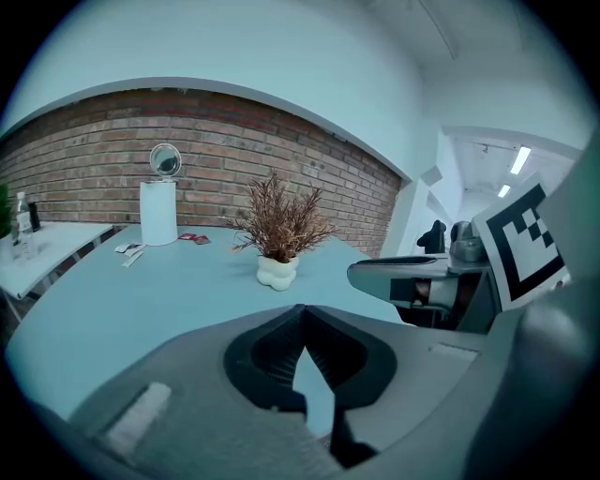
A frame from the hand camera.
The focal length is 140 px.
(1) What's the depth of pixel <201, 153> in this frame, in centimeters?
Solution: roughly 51.3 centimeters
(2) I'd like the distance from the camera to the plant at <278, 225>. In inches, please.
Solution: roughly 10.2 inches
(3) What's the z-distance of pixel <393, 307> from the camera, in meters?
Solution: roughly 0.336 meters
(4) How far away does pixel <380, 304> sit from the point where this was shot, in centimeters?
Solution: roughly 34.5 centimeters
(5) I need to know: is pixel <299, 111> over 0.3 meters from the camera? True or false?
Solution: true
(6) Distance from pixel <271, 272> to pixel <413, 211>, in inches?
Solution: roughly 62.2 inches
